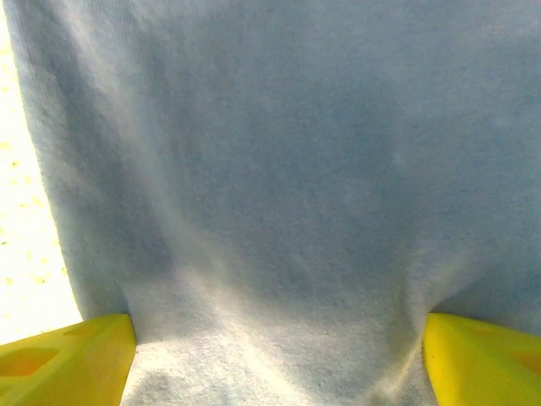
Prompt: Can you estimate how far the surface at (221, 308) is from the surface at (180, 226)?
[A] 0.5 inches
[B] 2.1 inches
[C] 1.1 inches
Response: C

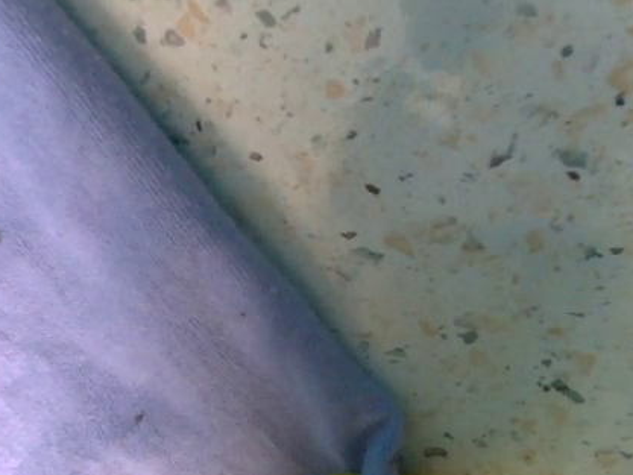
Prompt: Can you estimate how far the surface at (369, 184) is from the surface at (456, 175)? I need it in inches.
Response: 0.4 inches

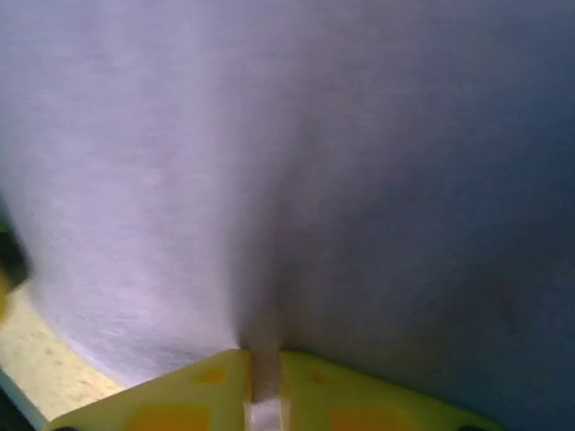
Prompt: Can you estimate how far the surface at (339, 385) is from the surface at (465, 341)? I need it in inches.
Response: 0.8 inches

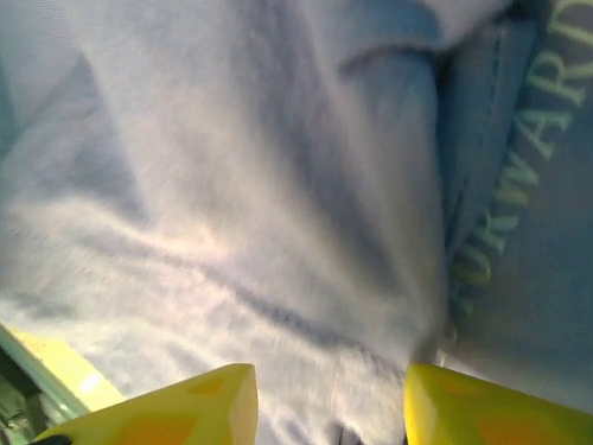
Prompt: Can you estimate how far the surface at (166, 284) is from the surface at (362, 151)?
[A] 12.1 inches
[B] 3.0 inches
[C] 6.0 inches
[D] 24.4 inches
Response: B

